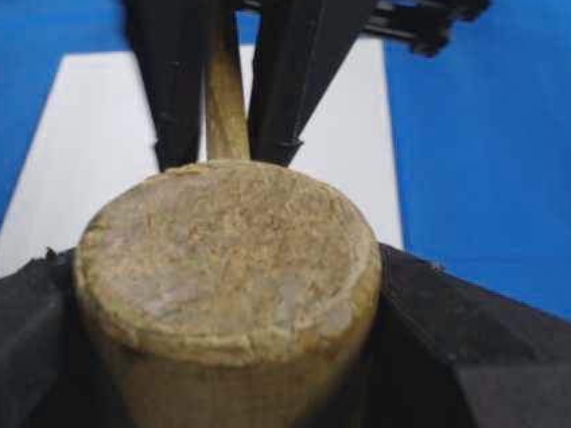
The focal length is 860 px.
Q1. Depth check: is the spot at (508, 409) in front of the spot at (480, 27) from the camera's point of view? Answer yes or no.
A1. Yes

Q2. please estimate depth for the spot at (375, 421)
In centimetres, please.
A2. 13 centimetres

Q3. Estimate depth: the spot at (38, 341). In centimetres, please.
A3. 11 centimetres

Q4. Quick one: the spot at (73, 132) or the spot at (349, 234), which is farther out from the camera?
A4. The spot at (73, 132)

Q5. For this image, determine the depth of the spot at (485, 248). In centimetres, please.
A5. 45 centimetres

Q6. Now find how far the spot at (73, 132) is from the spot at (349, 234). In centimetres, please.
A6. 45 centimetres

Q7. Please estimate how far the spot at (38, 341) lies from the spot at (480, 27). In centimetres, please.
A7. 54 centimetres

